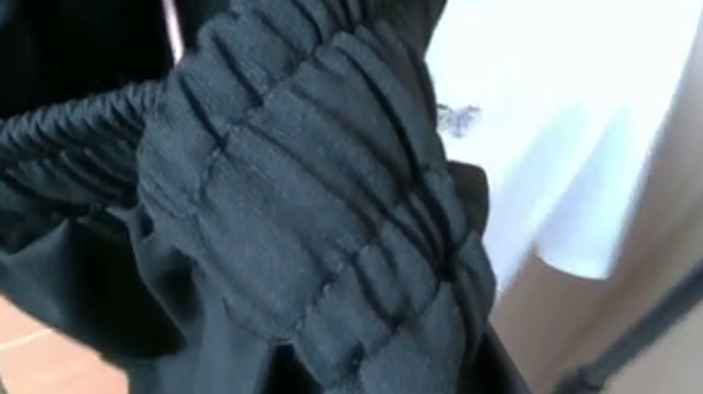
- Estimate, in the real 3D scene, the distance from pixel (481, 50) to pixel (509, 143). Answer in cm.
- About 13.3 centimeters.
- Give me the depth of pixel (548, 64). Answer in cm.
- About 60.1 centimeters.
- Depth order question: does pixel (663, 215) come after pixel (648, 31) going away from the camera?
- Yes.
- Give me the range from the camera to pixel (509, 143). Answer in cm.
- About 67.9 centimeters.
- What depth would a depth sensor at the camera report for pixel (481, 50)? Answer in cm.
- About 57.8 centimeters.
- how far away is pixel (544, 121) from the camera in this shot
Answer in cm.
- About 65.3 centimeters.
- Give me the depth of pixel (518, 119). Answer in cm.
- About 65.3 centimeters.
